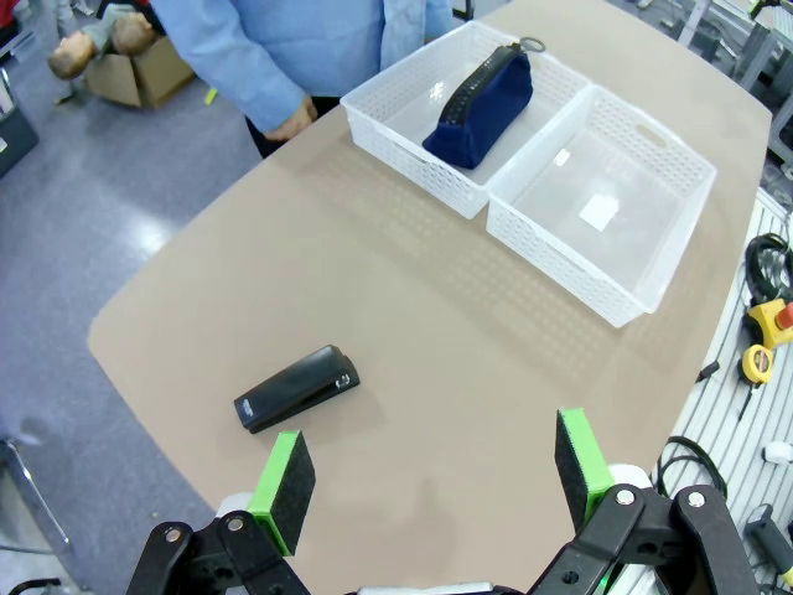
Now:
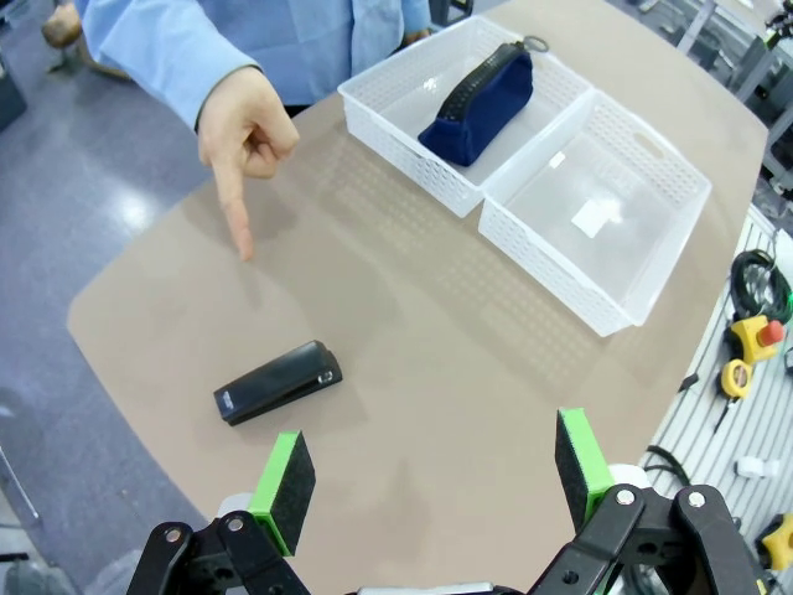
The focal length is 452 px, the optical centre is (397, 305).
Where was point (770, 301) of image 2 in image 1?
[786, 285]
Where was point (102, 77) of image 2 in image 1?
[111, 106]
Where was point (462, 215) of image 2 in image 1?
[470, 216]
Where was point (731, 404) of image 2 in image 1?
[754, 390]
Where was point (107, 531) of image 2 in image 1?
[137, 553]
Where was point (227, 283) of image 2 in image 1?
[243, 295]
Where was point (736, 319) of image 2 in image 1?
[753, 304]
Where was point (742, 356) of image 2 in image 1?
[762, 341]
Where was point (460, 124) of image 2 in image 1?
[461, 127]
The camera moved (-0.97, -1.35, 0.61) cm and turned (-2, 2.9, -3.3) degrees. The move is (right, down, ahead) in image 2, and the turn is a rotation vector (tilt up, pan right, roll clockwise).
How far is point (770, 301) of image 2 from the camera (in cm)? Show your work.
In image 1: (786, 285)
Lens distortion: too large to triangulate
Depth ≈ 67.6 cm
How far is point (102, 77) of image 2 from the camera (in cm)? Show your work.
In image 1: (111, 106)
Lens distortion: too large to triangulate
Depth ≈ 184.5 cm
